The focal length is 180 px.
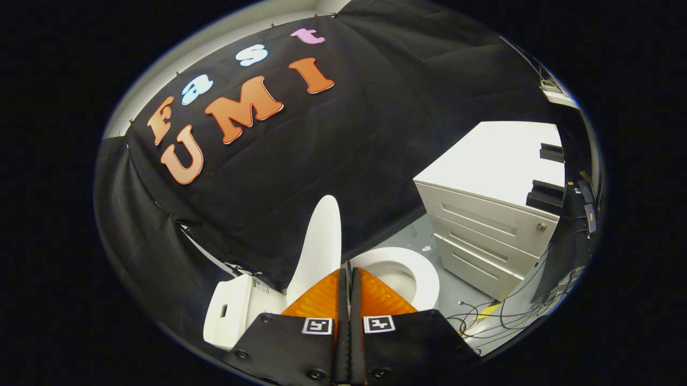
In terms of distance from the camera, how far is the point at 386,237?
54.88 inches

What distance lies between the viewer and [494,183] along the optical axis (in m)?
0.297

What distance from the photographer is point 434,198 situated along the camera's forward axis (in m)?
0.478

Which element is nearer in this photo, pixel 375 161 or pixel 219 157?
pixel 219 157

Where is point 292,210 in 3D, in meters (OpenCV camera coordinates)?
(-0.369, 0.080, 1.099)

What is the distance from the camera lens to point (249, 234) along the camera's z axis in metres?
1.080

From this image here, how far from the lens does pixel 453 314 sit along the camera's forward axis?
51.4 centimetres

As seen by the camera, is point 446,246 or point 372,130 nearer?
point 446,246

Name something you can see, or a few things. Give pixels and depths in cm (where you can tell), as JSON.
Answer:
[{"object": "toilet lid", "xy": [321, 244]}, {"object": "seat", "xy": [416, 268], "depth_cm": 44.5}, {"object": "drawer cabinet", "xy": [485, 224], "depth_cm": 32.9}]

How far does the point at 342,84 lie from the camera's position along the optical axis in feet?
2.837

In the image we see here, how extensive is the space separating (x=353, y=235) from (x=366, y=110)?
3.379ft

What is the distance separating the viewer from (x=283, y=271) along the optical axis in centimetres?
132.5

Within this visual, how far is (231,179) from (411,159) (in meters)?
1.223

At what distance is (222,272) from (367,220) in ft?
4.210

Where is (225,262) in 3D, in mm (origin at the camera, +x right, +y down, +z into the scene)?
(-990, 578, 1071)

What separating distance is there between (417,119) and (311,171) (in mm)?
851

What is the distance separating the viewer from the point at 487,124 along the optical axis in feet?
1.590

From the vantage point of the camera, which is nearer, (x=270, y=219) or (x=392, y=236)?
(x=270, y=219)
